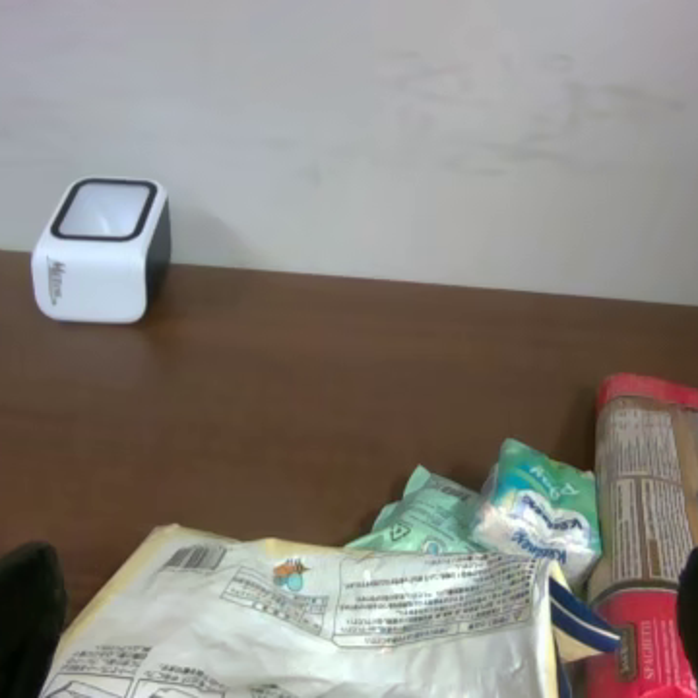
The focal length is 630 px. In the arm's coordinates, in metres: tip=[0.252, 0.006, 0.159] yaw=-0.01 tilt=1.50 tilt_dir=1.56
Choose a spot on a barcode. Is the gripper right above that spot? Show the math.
Barcode: pixel (190, 559)
Going straight down, the gripper lands: below the picture
Offset right in the picture ≈ -0.070 m
Offset up in the picture ≈ 0.127 m
Picture right, in the arm's axes = (cos(yaw), sin(yaw)) = (cos(-0.01), sin(-0.01)) = (1.000, -0.010)
Picture up, in the arm's axes = (-sin(yaw), cos(yaw)) = (0.010, 1.000)
Move = offset right × picture right + offset up × picture up = -0.070 × (1.000, -0.010) + 0.127 × (0.010, 1.000) = (-0.069, 0.128) m
Goal = tip + move = (0.252, 0.006) + (-0.069, 0.128) = (0.183, 0.134) m
Length of the move = √((-0.069)² + 0.128²) = 0.145 m
Lined up (within 0.02 m)? 0.145 ≥ 0.02, so no
